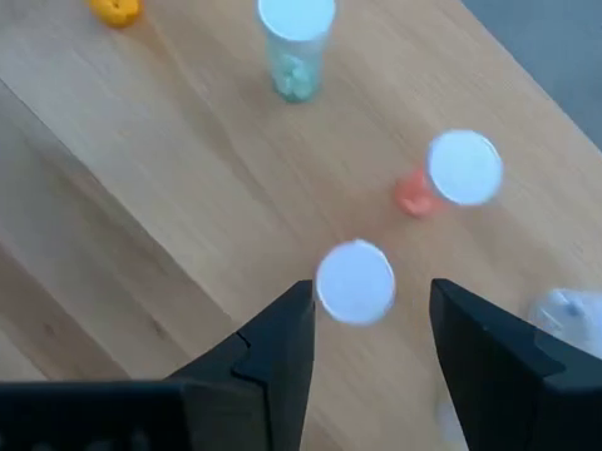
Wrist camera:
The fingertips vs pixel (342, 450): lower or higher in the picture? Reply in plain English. In the picture, the fingertips appear higher than pixel (342, 450).
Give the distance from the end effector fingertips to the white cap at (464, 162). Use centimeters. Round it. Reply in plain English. The straight-line distance between the gripper tips and the white cap at (464, 162) is 6 centimeters.
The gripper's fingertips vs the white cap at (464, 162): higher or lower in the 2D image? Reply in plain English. The gripper's fingertips are lower in the 2D image.
